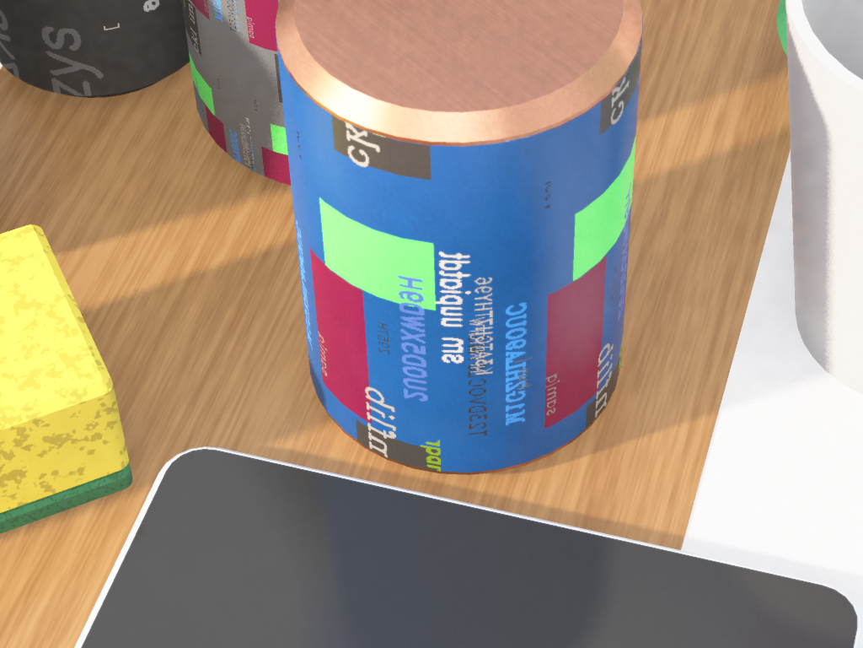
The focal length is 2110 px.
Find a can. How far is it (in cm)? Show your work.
Pixel: (462, 218)
Edges: (297, 237), (629, 237)
Size in pixels = 629 - 297 = 332 px
True size ≈ 7.1 cm
Distance = focal length × true size / size in pixels = 2110 × 7.1 / 332 = 45.1 cm
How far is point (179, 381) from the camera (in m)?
0.502
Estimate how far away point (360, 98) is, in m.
0.405
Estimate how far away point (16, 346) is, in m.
0.462
